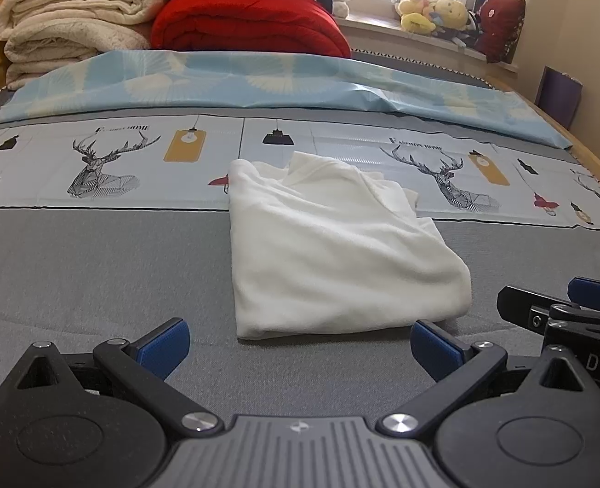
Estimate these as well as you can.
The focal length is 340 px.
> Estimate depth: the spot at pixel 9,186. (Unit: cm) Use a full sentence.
From the lens, the spot at pixel 9,186 is about 43.3 centimeters away.
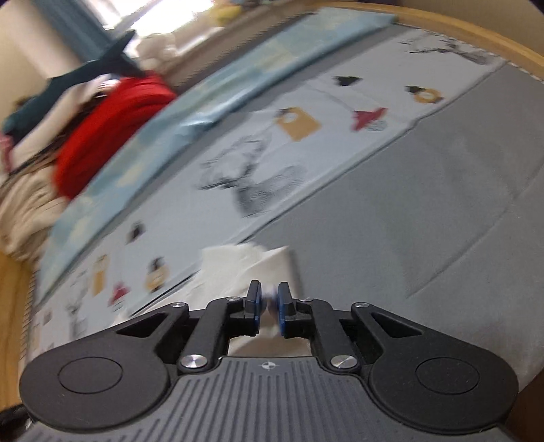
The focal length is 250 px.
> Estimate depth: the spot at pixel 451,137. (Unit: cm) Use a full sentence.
From the lens, the spot at pixel 451,137 is about 29.2 centimeters away.
